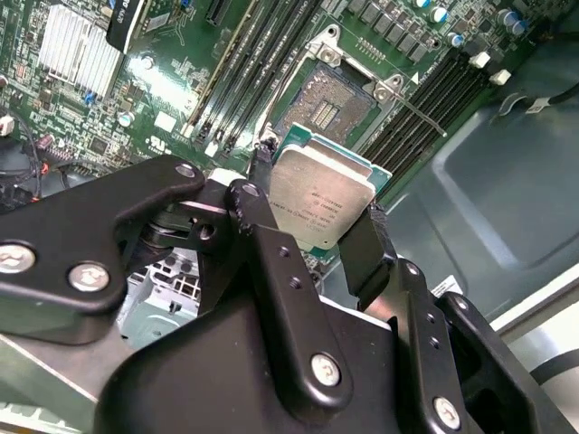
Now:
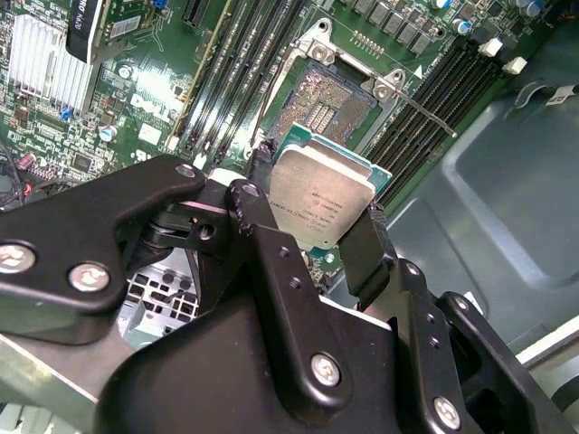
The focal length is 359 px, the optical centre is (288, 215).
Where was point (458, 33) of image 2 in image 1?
[452, 45]
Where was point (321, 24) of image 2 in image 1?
[330, 30]
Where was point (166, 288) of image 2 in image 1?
[168, 270]
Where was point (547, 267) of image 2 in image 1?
[519, 252]
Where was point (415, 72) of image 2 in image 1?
[412, 78]
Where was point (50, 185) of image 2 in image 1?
[66, 165]
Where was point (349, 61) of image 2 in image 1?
[354, 64]
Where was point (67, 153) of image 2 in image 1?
[85, 135]
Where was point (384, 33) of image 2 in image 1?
[387, 42]
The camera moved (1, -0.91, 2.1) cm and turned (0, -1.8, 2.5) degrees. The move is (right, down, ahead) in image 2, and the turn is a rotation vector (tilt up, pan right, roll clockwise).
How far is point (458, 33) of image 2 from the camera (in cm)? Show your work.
Same point in image 1: (452, 45)
Lens distortion: small
With the camera's turn undone = (452, 45) rotated by (0, 1.8, -2.5) degrees = (458, 35)
Disparity in y = 35 - 33 = 2 px, too small to triangulate
Depth ≈ 20.8 cm
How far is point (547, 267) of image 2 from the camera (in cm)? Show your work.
Same point in image 1: (519, 252)
Lens distortion: small
With the camera's turn undone = (519, 252) rotated by (0, 1.8, -2.5) degrees = (537, 242)
Disparity in y = 242 - 267 = -25 px
Pixels from centre = 242 - 215 = 27 px
Depth = (focal length × move down - pixels from centre × move ahead) / disparity = (359 × (-0.91) - 27 × 2.1) / (-25) = (-326.69 - 56.7) / (-25) = -383.39 / (-25) = 15.3 cm
